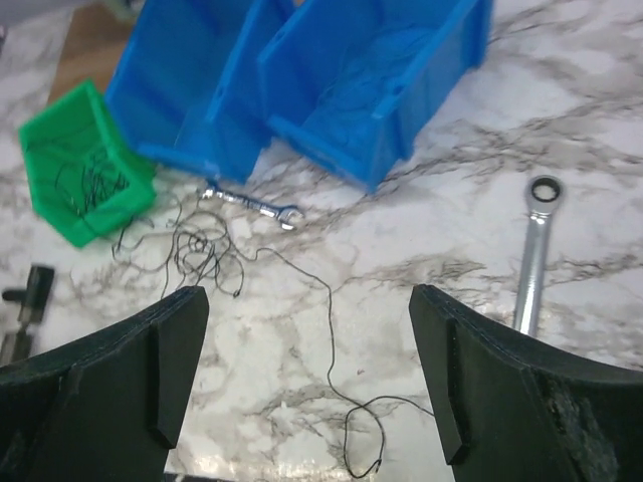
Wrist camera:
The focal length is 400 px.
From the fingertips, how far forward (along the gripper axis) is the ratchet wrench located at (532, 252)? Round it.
Along the gripper's pointing direction, the ratchet wrench located at (532, 252) lies ahead of the fingertips by 14 centimeters.
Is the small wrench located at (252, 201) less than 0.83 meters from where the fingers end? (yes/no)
yes
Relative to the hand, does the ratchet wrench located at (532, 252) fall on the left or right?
To center on the ratchet wrench located at (532, 252), the arm must translate right.
